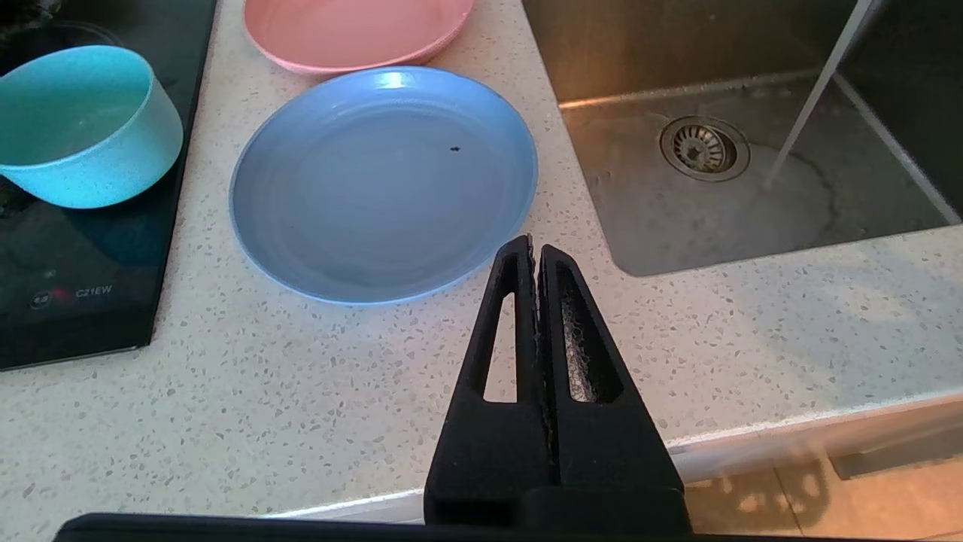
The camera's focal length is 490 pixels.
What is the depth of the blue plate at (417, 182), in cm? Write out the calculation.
Physical span ~ 20.0 cm
Edge pixels: (229, 201), (537, 170)
Apparent span = sqrt((537 - 229)**2 + (201 - 170)**2) = 310 px
Depth = focal length * physical span / apparent span = 490 * 20.0 / 310 = 31.6 cm
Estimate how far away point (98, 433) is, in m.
0.270
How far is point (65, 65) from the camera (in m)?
0.336
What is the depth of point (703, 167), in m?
0.640
